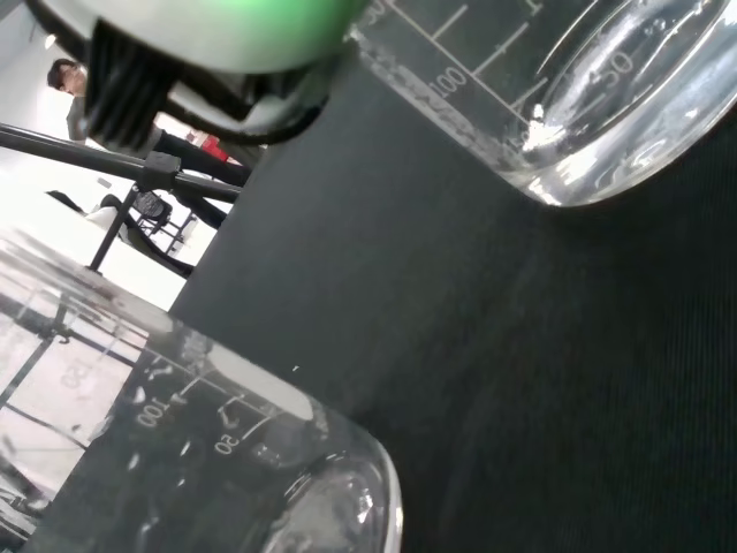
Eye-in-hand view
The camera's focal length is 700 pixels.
how much deeper in the frame is pixel (402, 430) than pixel (524, 455)
A rough figure will do. -> roughly 35 millimeters
distance from camera to pixel (583, 91)? A rough figure will do. -> roughly 116 millimeters
Give the 3D distance separating pixel (120, 393) and pixel (256, 498). A rough figure will do. -> roughly 28 millimeters
What's the distance to pixel (160, 471) from the camera position? A rough figure will do. -> roughly 108 millimeters
At what distance from the camera does pixel (256, 498) appear? A rough figure will do. -> roughly 116 millimeters
Based on this photo, what's the distance between pixel (160, 471) and pixel (583, 91)? A rough figure will do. -> roughly 90 millimeters
